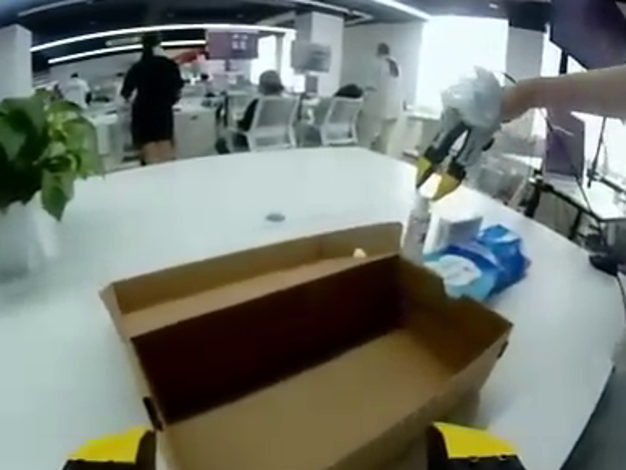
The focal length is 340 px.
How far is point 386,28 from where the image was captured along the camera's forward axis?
5485mm

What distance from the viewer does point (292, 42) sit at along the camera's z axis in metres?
3.321

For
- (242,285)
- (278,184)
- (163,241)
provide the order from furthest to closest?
(278,184)
(163,241)
(242,285)

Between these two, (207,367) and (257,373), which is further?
(257,373)

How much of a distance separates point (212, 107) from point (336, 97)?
1.241 m

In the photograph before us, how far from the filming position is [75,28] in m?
4.100

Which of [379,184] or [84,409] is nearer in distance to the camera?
[84,409]

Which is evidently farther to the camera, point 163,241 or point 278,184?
point 278,184

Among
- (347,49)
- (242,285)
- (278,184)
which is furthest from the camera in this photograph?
(347,49)

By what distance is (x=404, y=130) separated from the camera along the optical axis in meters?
4.545

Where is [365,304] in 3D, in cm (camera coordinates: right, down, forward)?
(5.7, 7.3, 35.8)

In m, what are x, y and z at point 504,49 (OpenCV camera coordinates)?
(2.901, -2.917, 4.034)

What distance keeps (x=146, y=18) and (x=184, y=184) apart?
621.7 centimetres

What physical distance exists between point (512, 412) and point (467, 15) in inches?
237.28

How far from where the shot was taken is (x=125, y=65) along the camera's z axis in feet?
16.889

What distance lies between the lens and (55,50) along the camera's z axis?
4.240 metres

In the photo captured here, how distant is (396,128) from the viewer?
4.233 meters

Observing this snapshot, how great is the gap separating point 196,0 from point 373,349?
6315 millimetres

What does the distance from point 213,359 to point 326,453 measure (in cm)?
12.3

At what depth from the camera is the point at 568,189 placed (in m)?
0.829

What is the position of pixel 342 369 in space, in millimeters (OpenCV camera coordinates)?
(31, 132, 319)

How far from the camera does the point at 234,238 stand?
1.862 feet

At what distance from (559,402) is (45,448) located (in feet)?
1.729
